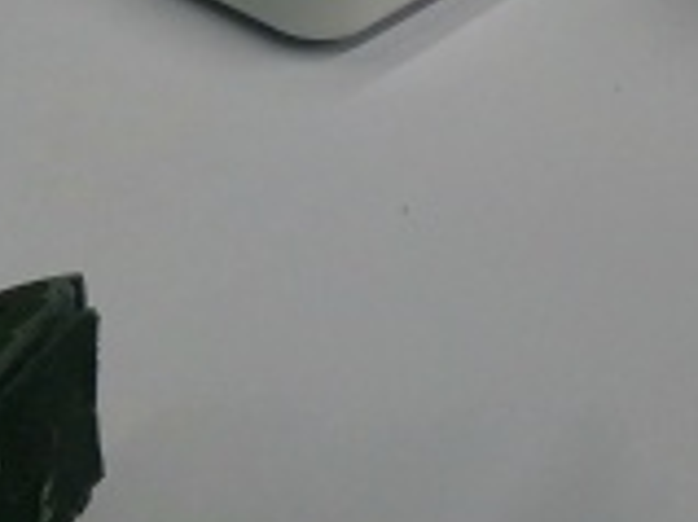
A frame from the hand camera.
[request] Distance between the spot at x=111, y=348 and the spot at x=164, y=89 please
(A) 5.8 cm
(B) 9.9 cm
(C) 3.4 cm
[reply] (B) 9.9 cm
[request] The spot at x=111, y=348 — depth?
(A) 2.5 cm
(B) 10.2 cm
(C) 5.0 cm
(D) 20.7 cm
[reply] (D) 20.7 cm
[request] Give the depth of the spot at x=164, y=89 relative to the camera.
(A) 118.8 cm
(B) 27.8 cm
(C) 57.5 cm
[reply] (B) 27.8 cm
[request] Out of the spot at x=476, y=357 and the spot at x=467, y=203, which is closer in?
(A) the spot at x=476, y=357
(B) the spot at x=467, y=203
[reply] (A) the spot at x=476, y=357
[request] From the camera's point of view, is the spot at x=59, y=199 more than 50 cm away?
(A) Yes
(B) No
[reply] (B) No
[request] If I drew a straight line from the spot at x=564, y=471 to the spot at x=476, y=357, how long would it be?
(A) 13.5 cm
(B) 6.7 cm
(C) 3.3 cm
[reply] (C) 3.3 cm
